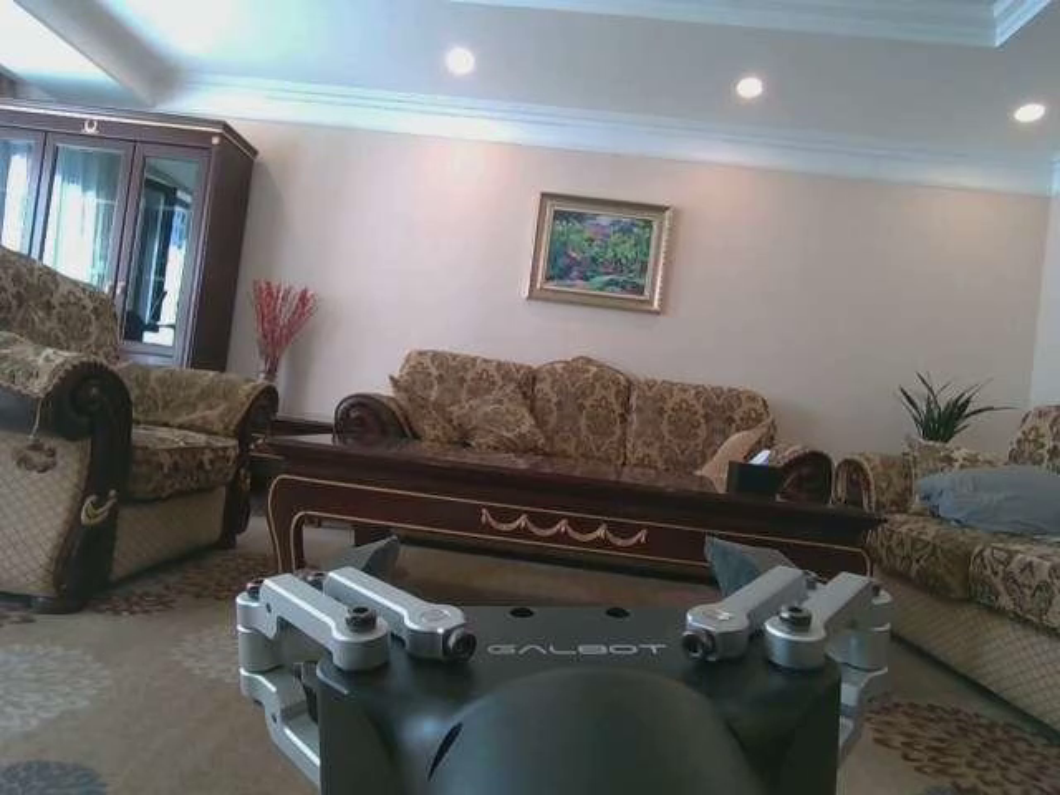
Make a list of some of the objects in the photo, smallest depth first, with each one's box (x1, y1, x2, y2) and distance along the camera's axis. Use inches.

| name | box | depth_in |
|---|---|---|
| patterned beige carpet | [0, 520, 1060, 795] | 51.5 |
| beige patterned cushion | [969, 535, 1060, 631] | 65.6 |
| brown floral sofa | [0, 248, 277, 611] | 68.6 |
| dark wooden coffee table | [267, 436, 881, 578] | 70.1 |
| brown floral sofa | [835, 406, 1060, 729] | 72.9 |
| beige patterned cushion | [126, 426, 238, 500] | 75.3 |
| black tissue box | [727, 462, 782, 499] | 76.0 |
| beige patterned cushion | [866, 513, 994, 600] | 79.7 |
| blue gray pillow | [916, 465, 1060, 537] | 82.5 |
| beige patterned cushion | [0, 247, 118, 363] | 87.6 |
| beige patterned cushion | [1009, 406, 1060, 474] | 99.1 |
| beige patterned cushion | [696, 422, 772, 492] | 122.4 |
| beige patterned cushion | [452, 388, 545, 454] | 131.7 |
| green potted plant | [899, 373, 1010, 442] | 135.7 |
| beige patterned cushion | [624, 379, 770, 472] | 137.3 |
| brown floral sofa | [335, 351, 831, 502] | 139.7 |
| beige patterned cushion | [532, 358, 629, 465] | 139.9 |
| beige patterned cushion | [398, 351, 533, 411] | 141.2 |
| dark wooden cabinet | [0, 99, 257, 369] | 144.0 |
| framed painting | [527, 194, 672, 313] | 152.7 |

